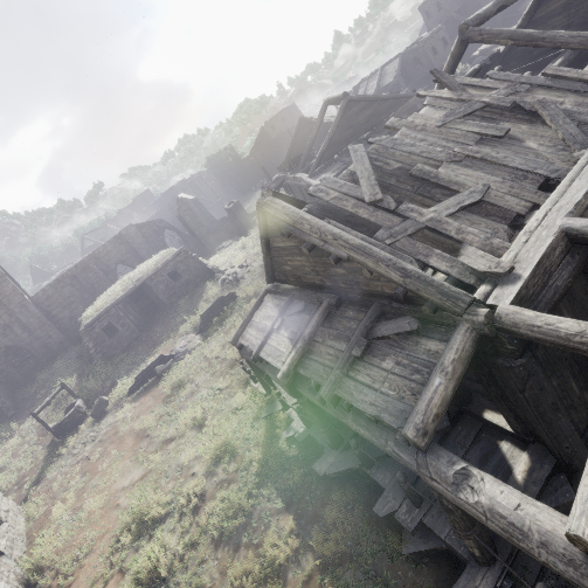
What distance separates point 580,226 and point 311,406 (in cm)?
681

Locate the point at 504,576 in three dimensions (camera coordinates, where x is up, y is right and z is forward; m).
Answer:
(-4.38, 3.26, 6.45)

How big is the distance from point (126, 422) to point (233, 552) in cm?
1030

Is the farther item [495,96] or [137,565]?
[137,565]

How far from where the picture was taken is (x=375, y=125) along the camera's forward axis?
22.5 meters

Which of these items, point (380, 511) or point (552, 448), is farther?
point (380, 511)

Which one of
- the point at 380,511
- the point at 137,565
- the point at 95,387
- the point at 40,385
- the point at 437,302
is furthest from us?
the point at 40,385

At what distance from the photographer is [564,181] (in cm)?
747

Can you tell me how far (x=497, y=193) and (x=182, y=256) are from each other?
2226 centimetres

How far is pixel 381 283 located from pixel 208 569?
8.35 metres

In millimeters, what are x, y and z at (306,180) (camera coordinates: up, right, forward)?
(6979, 749, 22384)

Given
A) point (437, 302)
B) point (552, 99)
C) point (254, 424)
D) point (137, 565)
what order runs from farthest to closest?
1. point (254, 424)
2. point (137, 565)
3. point (552, 99)
4. point (437, 302)

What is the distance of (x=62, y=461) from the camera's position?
18.1 meters

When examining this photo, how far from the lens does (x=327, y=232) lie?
806cm

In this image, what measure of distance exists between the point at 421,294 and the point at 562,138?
16.7ft

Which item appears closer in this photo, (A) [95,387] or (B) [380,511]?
(B) [380,511]

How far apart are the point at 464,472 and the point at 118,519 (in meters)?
11.6

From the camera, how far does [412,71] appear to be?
121 ft

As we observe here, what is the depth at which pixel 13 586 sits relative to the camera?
11944 millimetres

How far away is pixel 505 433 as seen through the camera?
7963 mm

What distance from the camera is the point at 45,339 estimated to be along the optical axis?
28472mm

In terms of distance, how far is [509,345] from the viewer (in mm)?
6227

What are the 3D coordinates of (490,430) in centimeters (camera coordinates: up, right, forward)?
(-279, 405, 828)
